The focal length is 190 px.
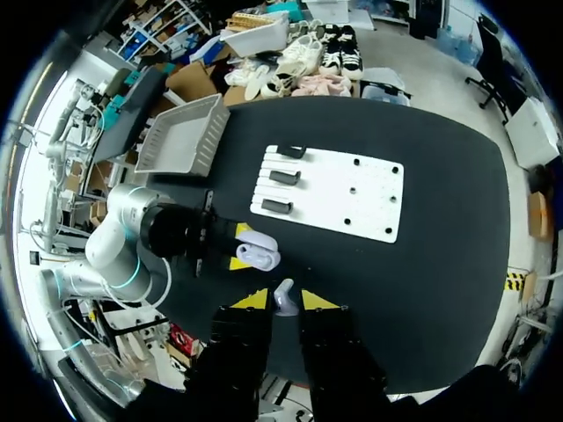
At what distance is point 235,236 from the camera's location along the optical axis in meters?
0.23

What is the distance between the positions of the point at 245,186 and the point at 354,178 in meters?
0.24

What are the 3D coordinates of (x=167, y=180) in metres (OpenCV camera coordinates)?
(-0.389, -0.133, 0.514)

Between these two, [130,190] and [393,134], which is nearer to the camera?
[130,190]

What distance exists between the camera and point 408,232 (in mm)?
297

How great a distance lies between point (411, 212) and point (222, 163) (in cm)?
45.3

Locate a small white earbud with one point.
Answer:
(283, 297)

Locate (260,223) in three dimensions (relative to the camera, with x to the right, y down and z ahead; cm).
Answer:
(-5.2, 0.6, 38.9)

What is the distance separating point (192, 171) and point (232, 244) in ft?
0.87

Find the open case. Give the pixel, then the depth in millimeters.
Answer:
(259, 253), 208 millimeters

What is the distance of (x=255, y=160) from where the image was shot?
1.363 feet

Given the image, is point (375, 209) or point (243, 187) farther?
point (243, 187)

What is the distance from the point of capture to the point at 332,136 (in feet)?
1.21

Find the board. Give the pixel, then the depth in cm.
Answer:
(351, 194), 33.3 cm

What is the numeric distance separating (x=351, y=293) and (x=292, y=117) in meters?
0.41

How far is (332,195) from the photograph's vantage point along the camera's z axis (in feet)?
1.13

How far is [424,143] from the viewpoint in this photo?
11.86 inches

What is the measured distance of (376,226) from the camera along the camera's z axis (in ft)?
1.02

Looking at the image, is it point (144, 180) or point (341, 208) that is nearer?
point (341, 208)

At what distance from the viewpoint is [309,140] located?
1.253ft
